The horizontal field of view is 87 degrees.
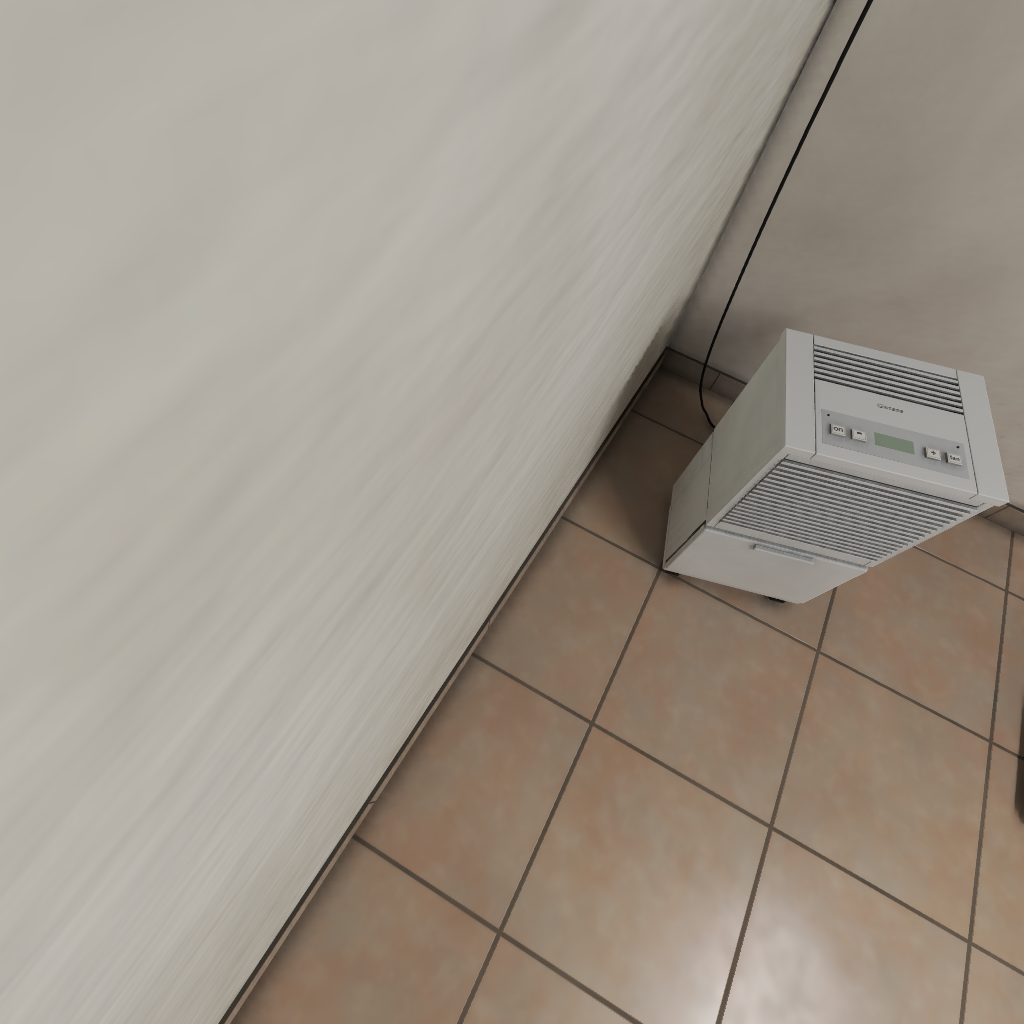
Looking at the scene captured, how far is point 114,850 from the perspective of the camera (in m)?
0.258

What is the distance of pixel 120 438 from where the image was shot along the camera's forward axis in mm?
143

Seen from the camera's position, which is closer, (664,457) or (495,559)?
(495,559)

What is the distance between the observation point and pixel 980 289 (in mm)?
1070

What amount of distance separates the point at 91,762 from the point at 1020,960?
160.6 centimetres

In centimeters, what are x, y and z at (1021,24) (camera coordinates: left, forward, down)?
(-74.8, 78.7, -71.5)

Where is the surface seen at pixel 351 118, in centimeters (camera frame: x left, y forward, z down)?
(4.6, 15.4, -11.3)

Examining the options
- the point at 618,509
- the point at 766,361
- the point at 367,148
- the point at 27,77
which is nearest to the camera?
the point at 27,77

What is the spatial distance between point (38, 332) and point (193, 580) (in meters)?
0.112

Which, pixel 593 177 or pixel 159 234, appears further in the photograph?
pixel 593 177

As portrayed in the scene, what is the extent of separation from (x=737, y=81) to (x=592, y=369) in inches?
12.92

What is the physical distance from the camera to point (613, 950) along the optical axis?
0.985 m

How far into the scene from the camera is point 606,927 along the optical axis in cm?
100.0

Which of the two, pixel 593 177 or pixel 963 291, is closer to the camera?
pixel 593 177

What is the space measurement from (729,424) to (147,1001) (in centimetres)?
111.5

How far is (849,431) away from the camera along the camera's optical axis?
31.88 inches

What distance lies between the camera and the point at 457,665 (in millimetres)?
1110

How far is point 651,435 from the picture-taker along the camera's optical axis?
4.933ft

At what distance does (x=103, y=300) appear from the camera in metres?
0.121

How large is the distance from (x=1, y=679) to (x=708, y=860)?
123.6 cm

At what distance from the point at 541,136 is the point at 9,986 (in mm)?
459

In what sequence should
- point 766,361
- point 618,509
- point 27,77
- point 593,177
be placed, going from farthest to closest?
point 618,509, point 766,361, point 593,177, point 27,77

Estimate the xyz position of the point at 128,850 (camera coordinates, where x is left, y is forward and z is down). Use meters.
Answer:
(0.194, 0.271, 0.171)
